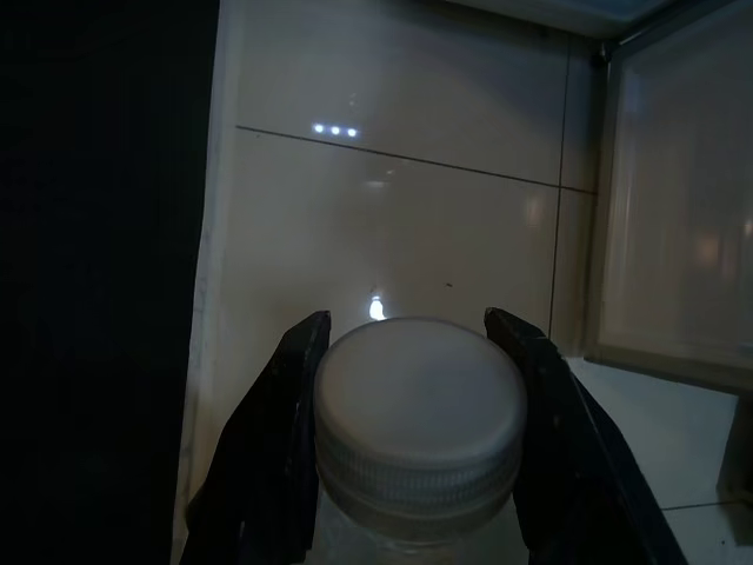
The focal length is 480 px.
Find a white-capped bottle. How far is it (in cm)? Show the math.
Location: (419, 412)
Edges: (317, 433), (522, 433)
Size in pixels = 522 − 317 = 205 px
True size ≈ 2.9 cm
Distance from the camera = focal length × true size / size in pixels = 480 × 2.9 / 205 = 6.8 cm
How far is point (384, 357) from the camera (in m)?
0.081
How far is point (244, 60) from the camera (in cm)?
65.0
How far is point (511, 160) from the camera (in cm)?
79.7
